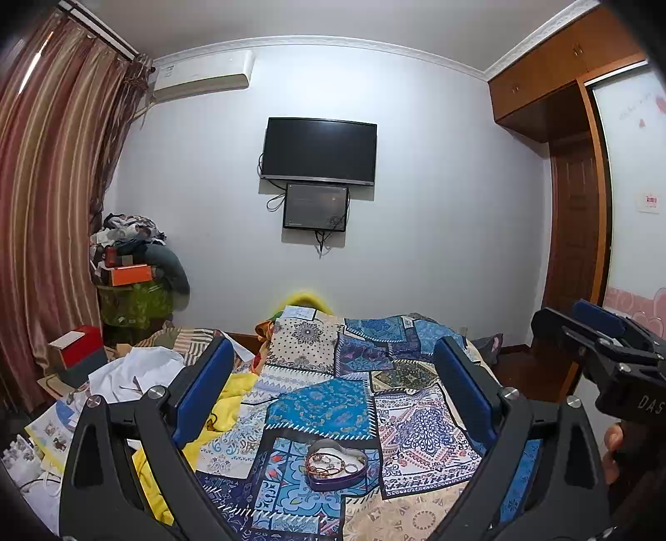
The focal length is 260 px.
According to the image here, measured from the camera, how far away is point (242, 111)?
4.959 feet

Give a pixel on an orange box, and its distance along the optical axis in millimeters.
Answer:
(129, 275), 1148 millimeters

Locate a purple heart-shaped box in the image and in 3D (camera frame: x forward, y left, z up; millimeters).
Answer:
[336,465], at (320, -4, -314)

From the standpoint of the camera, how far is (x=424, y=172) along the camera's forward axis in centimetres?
164.9

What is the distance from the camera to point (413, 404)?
0.50 meters

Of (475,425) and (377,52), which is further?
(377,52)

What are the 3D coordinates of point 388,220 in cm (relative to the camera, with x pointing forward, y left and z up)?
(168.4, -37.1, 32.5)

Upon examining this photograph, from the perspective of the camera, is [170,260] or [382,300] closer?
[170,260]

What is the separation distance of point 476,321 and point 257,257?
177.5 cm

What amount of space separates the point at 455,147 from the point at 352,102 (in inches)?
32.93

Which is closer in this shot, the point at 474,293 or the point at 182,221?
the point at 182,221

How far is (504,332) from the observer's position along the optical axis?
189.4 cm

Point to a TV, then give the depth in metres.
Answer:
[319,151], 1.521 metres

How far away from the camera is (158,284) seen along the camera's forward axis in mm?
1416

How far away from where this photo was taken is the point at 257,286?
1.70 metres

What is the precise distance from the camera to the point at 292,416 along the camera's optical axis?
438 mm

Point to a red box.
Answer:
[77,350]

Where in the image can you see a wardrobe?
(575, 175)

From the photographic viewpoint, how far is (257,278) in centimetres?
169.3

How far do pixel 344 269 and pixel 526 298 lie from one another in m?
1.73

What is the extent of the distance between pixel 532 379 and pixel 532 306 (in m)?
0.74

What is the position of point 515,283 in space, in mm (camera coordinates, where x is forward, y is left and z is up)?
(1822, -1580, -131)

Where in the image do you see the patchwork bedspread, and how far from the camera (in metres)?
(321,404), 0.506 metres
